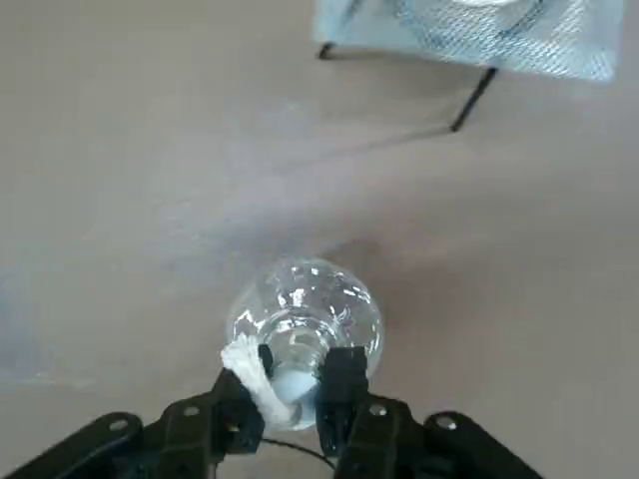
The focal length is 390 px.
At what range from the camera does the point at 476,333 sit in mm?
314

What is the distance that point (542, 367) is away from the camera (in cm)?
31.8

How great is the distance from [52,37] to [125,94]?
67mm

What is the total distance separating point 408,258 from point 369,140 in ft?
0.321

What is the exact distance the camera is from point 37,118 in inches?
11.66

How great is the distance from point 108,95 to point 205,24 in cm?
9.2

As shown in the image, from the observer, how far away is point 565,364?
318 millimetres

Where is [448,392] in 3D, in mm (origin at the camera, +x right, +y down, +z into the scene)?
(105, 124, 320)

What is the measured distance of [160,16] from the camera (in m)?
0.288

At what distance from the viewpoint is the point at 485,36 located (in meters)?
0.167

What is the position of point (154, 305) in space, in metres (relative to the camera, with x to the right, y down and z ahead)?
(-0.136, 0.050, 0.312)

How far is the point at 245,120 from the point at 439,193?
0.161m

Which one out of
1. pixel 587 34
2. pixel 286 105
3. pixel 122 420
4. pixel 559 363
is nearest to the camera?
pixel 122 420

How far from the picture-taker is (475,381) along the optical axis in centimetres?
31.9

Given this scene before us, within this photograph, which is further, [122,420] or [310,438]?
[310,438]

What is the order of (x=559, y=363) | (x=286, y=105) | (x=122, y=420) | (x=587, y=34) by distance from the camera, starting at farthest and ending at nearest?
(x=559, y=363)
(x=286, y=105)
(x=587, y=34)
(x=122, y=420)

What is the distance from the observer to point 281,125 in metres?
0.297

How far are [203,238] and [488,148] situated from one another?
0.234 metres

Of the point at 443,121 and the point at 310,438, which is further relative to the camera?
the point at 310,438

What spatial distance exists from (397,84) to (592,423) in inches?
12.76

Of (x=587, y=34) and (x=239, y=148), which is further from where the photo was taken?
(x=239, y=148)

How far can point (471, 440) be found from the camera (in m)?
0.090

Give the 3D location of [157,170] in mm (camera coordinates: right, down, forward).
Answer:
(-129, -57, 300)
